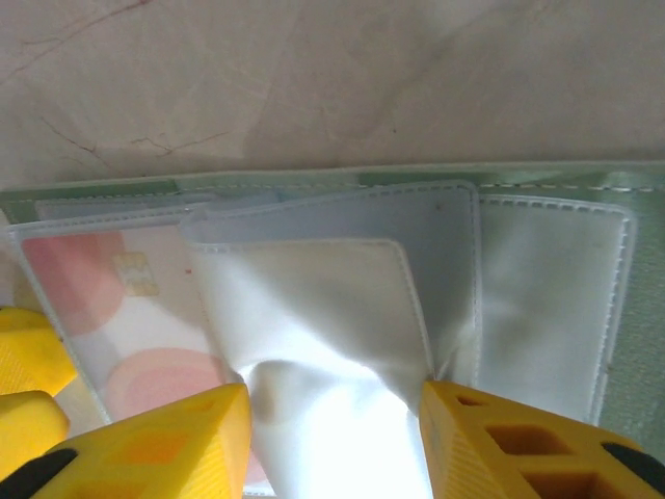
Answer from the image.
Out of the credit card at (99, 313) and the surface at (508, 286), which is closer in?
The surface at (508, 286)

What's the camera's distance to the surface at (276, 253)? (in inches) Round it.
3 inches

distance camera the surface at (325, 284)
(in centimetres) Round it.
8 centimetres

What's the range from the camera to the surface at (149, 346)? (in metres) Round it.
0.11 metres

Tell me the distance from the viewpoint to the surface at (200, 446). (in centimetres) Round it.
6 centimetres

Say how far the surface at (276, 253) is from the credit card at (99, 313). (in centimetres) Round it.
6 centimetres

